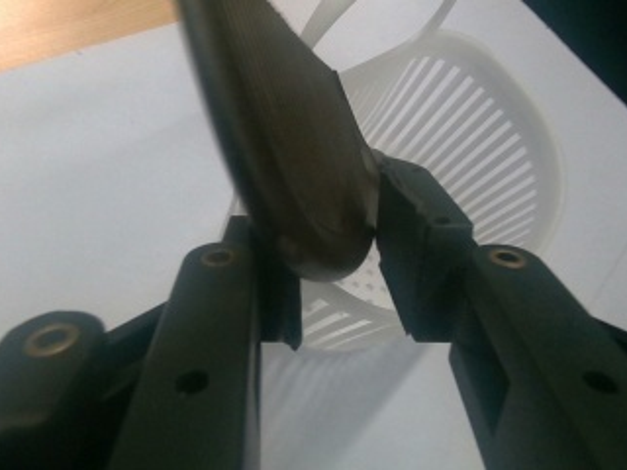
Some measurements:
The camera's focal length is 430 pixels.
> Is it the case that the spot at (75, 347) is closer to the camera than the spot at (510, 220)?
yes
> Is it the case that the basket at (484, 147) is closer to the camera than the spot at (482, 322)?
no
> Is it the case that the spot at (439, 375) is closer to the camera than the spot at (488, 71)?
no
> Range to the spot at (441, 38) in inches? Tell me briefly.
Somewhere near 7.0 inches.
> Give me the depth of the spot at (128, 210). In inches, please. Answer in a sentence.
The spot at (128, 210) sits about 7.9 inches away.
> I want to know how far the spot at (510, 220) is from the basket at (484, 147). In inches, please. Tell me briefly.
Looks like 1.6 inches.
